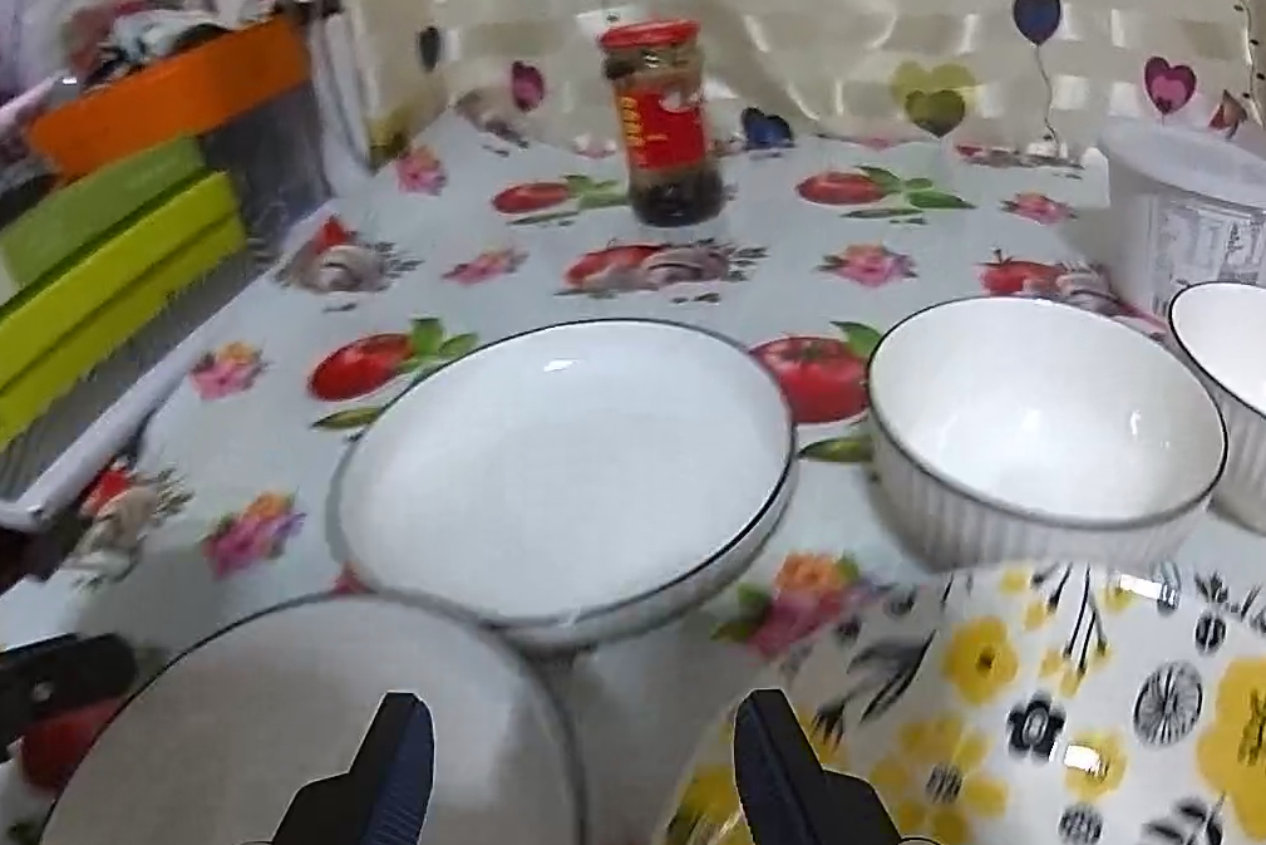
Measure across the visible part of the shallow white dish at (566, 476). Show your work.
Physical size: about 16.8 cm
Opposite edges: (344, 561), (789, 413)
Apparent size = sqrt((789 - 344)^2 + (561 - 413)^2) = 469 px
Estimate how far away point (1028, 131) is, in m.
0.491
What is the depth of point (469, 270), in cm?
49.9
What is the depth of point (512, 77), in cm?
61.1
